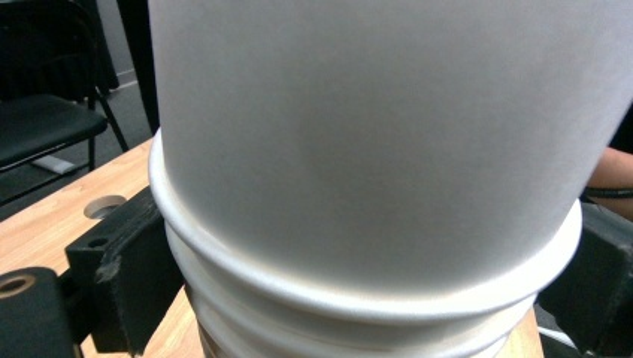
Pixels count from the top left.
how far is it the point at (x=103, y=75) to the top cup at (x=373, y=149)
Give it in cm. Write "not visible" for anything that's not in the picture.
250.5
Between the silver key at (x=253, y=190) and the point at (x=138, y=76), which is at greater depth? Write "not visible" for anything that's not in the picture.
not visible
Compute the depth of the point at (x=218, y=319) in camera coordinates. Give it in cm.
6.5
